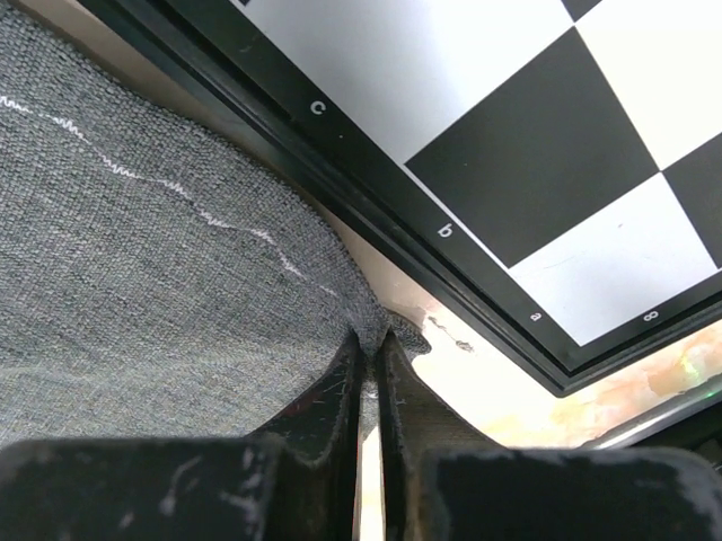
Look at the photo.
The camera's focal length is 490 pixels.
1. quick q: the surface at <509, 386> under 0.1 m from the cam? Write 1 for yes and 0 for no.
0
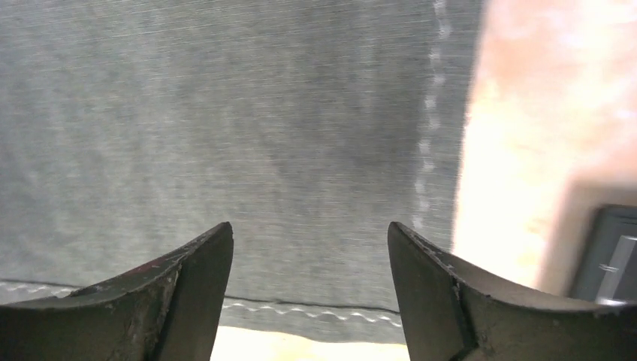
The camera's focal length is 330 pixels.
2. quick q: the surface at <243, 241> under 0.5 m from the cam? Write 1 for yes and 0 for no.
1
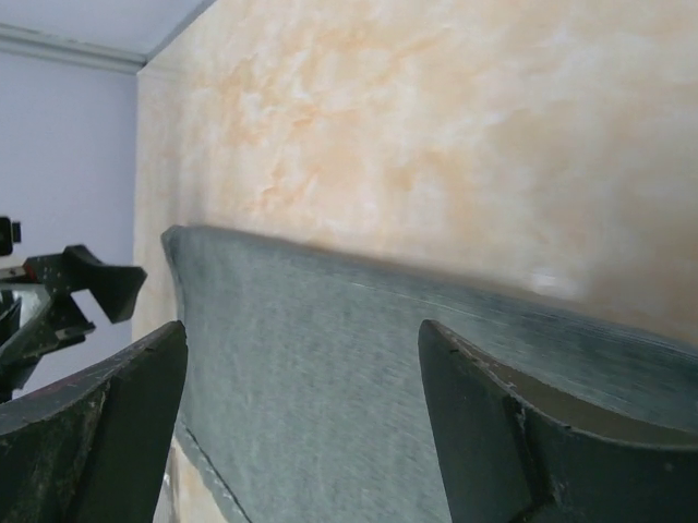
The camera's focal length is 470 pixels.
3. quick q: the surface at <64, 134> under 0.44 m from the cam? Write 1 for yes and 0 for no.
0
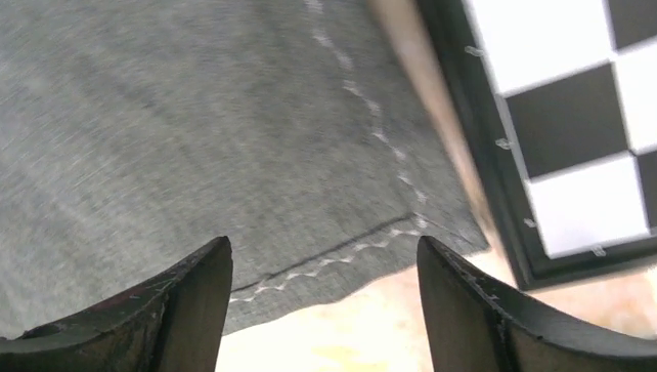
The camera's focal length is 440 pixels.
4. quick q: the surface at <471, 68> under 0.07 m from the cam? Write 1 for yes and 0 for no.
0
